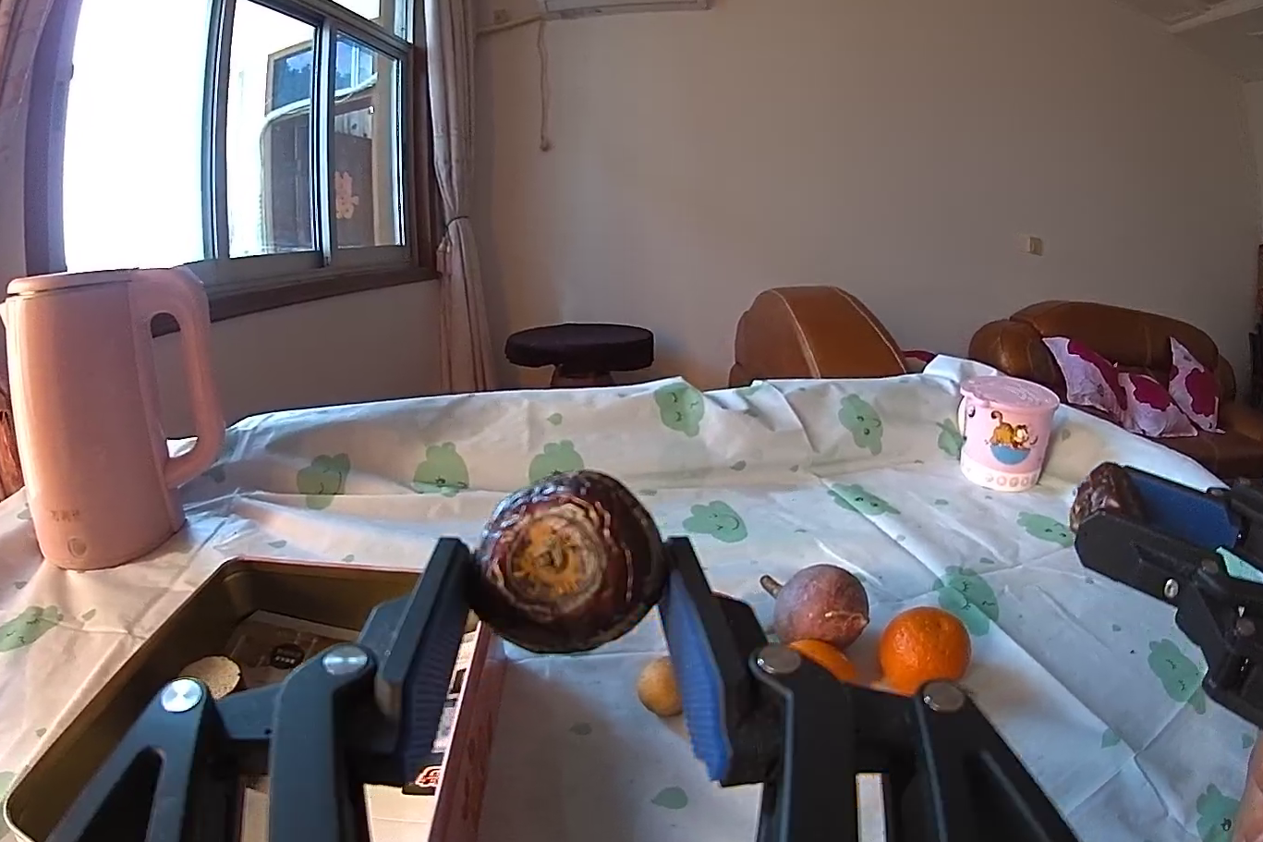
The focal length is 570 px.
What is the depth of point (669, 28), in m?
2.159
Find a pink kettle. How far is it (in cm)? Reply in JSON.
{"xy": [103, 480], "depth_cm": 30.5}
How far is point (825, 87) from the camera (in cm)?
207.7
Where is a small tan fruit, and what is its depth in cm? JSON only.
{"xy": [658, 689], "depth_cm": 21.0}
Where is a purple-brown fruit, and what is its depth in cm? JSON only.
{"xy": [570, 559], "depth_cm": 10.5}
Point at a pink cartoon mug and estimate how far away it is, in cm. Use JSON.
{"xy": [1006, 417], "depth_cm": 37.0}
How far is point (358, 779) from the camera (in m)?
0.060
